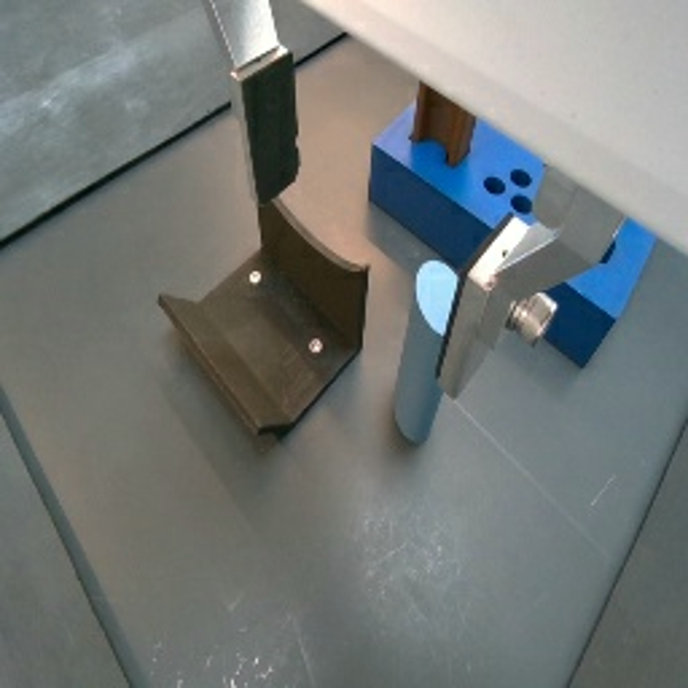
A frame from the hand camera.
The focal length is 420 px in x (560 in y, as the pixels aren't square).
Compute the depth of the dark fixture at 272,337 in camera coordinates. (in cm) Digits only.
33.9

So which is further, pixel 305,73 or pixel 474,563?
pixel 305,73

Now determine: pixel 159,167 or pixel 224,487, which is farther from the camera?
pixel 159,167

